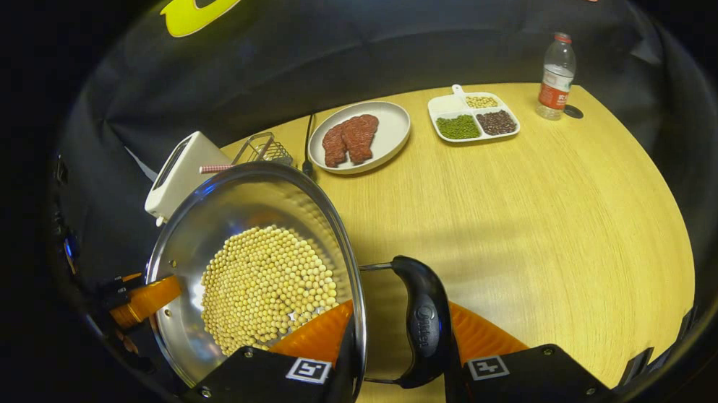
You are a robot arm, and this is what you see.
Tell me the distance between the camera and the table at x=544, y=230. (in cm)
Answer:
22.9 cm
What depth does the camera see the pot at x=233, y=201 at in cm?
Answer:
21.9 cm
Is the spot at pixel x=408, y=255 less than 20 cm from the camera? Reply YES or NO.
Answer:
NO
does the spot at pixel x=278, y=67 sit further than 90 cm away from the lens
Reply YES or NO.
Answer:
NO
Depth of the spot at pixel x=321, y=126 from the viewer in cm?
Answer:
47.8 cm
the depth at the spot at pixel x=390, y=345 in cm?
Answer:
21.8 cm
